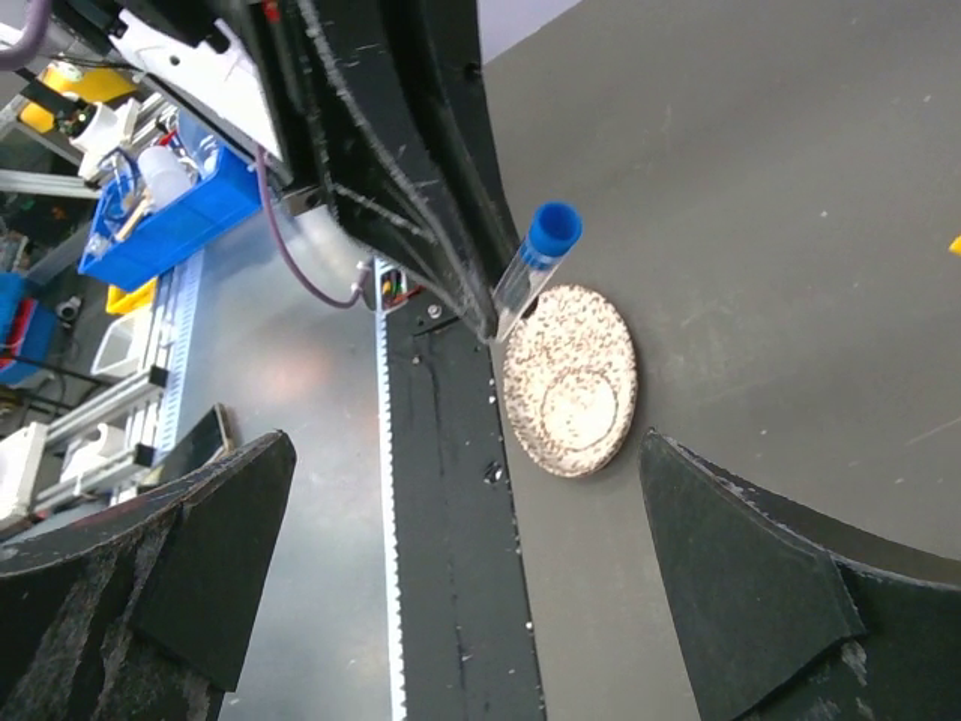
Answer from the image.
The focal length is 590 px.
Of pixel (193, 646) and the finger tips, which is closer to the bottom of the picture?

Pixel (193, 646).

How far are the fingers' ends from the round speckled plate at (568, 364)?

Roughly 34 centimetres.

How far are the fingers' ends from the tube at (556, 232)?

Roughly 6 centimetres.

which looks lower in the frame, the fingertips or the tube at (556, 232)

The fingertips.

